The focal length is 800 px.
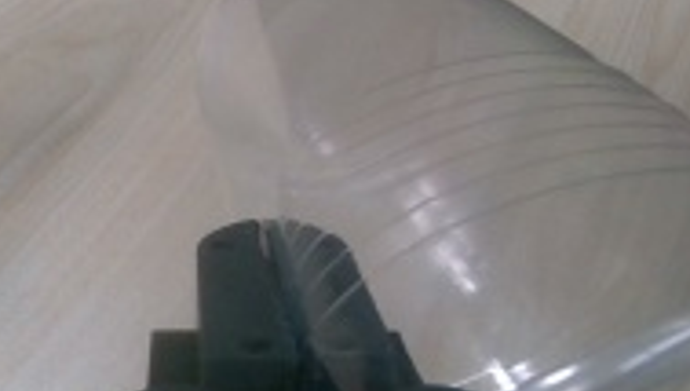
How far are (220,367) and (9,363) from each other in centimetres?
12.5

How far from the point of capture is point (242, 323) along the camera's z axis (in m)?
0.086

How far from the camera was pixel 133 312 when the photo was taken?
7.90 inches

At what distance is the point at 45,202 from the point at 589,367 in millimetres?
175

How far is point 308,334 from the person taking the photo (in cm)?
8.7

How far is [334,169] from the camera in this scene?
10.5 centimetres

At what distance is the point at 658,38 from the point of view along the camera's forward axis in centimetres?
35.5

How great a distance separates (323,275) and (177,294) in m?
0.125

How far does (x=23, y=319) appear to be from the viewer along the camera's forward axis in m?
0.189

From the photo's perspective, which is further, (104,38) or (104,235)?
(104,38)

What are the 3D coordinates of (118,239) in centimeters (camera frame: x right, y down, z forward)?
(-6.3, 1.2, 21.3)

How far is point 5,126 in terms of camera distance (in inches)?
8.82

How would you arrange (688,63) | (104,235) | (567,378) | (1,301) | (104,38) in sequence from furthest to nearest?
1. (688,63)
2. (104,38)
3. (104,235)
4. (1,301)
5. (567,378)

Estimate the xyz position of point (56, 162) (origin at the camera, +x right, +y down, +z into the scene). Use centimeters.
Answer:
(-8.4, -1.0, 22.2)

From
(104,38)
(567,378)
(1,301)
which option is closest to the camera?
(567,378)

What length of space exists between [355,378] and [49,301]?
0.138 meters

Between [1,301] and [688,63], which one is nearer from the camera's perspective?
[1,301]

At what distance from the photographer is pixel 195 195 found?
0.231m

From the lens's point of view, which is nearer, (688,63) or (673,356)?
(673,356)

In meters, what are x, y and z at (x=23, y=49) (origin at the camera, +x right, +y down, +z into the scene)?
(-0.104, -0.048, 0.245)

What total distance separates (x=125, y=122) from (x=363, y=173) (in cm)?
15.7

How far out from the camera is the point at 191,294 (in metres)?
0.210
